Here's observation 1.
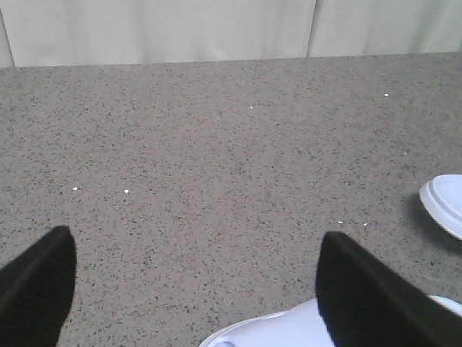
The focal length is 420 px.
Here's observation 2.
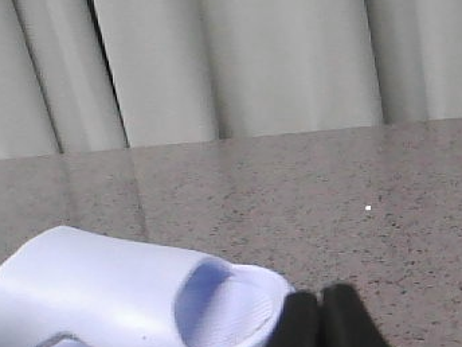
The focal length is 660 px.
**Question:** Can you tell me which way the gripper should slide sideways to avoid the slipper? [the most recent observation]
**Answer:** Right

